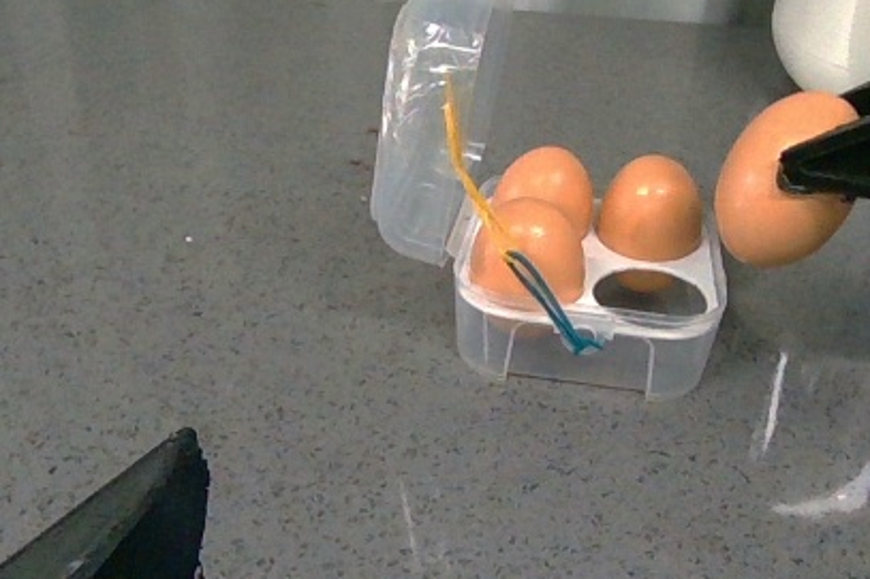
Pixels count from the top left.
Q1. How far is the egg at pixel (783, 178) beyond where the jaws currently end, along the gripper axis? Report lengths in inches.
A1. About 6.6 in

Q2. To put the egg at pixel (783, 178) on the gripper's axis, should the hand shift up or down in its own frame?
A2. Down

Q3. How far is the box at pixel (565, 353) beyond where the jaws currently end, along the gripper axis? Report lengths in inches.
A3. About 6.8 in

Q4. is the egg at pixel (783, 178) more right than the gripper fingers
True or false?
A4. True

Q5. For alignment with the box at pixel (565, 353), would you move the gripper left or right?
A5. Right

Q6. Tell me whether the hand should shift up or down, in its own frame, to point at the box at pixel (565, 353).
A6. Down

